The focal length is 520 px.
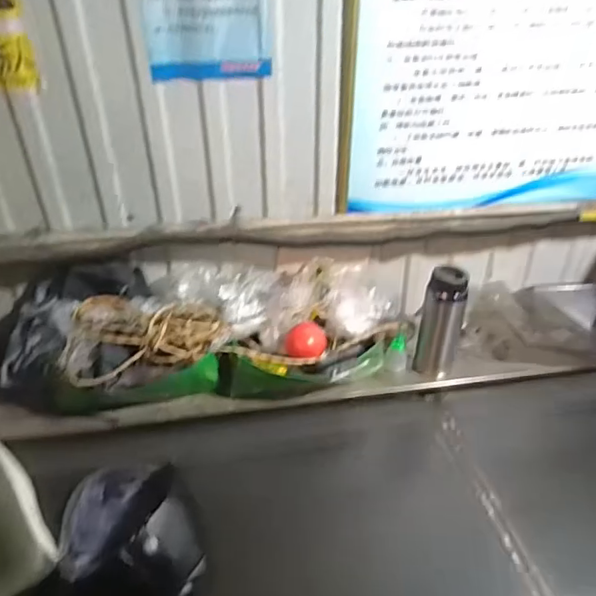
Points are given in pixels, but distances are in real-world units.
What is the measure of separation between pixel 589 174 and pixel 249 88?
0.708 m

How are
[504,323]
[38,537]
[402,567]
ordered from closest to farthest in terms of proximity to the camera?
1. [38,537]
2. [402,567]
3. [504,323]

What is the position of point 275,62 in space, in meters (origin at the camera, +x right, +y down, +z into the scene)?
(-0.038, -0.387, 0.855)

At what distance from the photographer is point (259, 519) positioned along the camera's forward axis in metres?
1.006

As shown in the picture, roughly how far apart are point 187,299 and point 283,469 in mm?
386

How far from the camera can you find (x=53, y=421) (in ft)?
3.261

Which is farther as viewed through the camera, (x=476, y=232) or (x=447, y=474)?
(x=476, y=232)

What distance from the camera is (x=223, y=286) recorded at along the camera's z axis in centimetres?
100.5

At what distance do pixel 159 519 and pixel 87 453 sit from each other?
0.380 m

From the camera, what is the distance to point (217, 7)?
785 millimetres

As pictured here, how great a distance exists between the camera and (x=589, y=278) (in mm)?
1234

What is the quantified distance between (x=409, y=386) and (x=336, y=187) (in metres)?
0.434

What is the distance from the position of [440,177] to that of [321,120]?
0.273 m

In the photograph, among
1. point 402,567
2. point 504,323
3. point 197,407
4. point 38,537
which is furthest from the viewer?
point 504,323

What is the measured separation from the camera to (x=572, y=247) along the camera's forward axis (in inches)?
45.32

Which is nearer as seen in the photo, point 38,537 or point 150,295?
point 38,537

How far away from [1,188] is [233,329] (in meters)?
0.474

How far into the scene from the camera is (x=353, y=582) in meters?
0.924

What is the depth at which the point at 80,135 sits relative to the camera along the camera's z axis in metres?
0.868

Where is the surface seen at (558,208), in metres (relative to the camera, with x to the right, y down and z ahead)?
(0.534, -0.184, 1.068)

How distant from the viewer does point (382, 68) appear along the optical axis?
2.883ft

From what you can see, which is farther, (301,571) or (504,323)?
(504,323)

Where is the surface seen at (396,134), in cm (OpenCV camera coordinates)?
(18.1, -30.2, 96.0)
